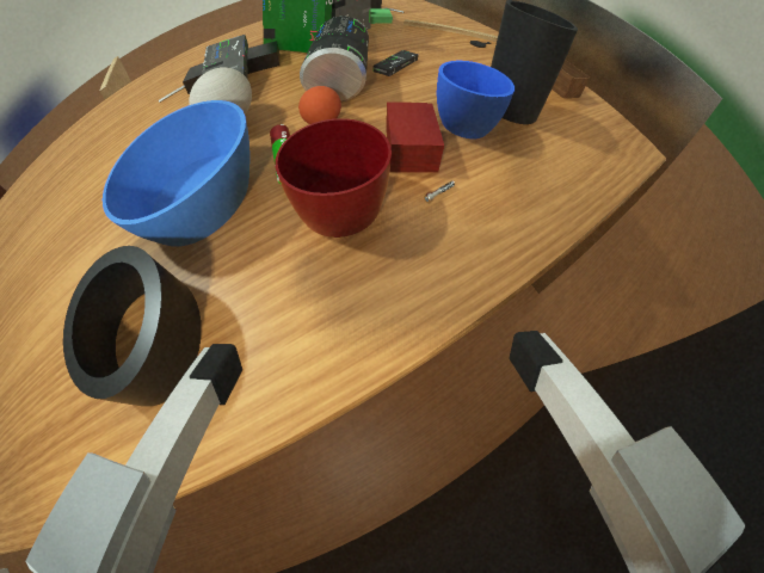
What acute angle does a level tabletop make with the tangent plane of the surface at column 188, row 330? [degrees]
90
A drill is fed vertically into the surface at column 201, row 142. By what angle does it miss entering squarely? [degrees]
72
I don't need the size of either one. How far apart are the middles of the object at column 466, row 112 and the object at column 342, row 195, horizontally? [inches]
6
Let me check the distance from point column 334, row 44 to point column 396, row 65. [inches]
4
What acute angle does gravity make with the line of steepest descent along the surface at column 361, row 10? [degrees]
0
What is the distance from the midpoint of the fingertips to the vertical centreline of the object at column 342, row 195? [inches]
5
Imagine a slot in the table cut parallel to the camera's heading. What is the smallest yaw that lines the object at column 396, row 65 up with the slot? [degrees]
32
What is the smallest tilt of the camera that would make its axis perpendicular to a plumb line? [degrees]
67
